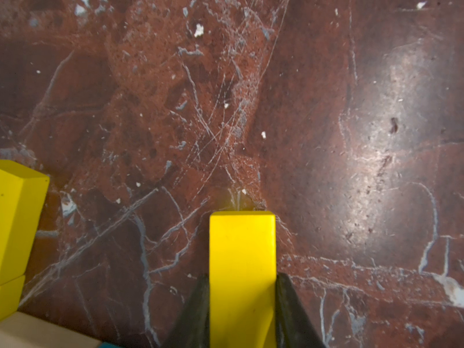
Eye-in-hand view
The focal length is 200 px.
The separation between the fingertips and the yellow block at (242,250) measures 20mm.
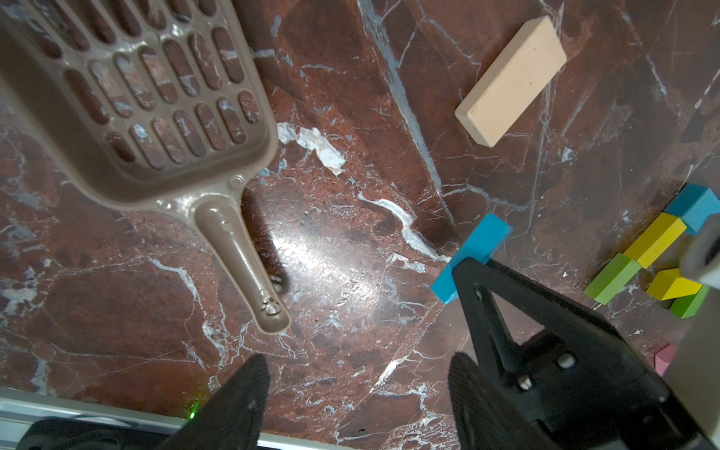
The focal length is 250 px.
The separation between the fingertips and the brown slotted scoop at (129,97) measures 148mm.
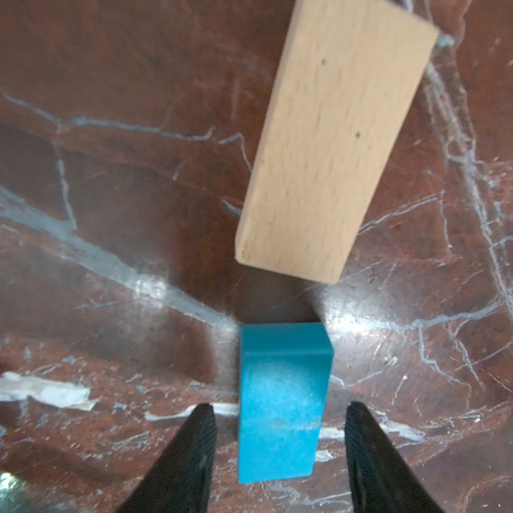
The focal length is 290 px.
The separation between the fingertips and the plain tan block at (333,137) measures 82mm.
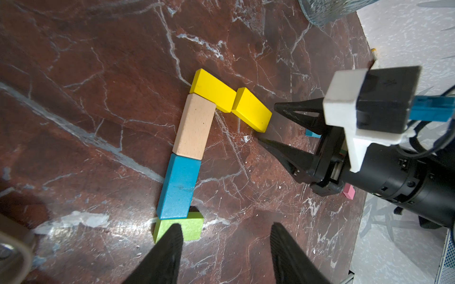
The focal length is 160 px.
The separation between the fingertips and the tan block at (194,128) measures 97mm.
